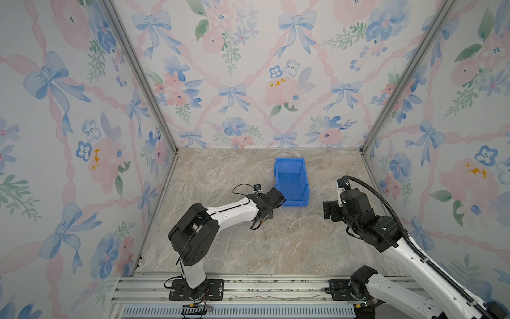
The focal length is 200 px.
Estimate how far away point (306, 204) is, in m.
0.943
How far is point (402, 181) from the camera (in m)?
0.935
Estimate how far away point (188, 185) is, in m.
1.066
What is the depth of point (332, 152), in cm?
121.4
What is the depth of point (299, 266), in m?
0.814
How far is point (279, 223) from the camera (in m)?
0.931
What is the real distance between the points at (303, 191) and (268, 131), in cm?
41.0
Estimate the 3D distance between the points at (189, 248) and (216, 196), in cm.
56.7
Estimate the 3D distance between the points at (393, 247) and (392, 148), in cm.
70.9
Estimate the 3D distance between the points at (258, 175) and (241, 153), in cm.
19.8
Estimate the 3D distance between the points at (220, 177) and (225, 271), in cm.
47.1
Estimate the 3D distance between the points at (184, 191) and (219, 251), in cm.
37.6
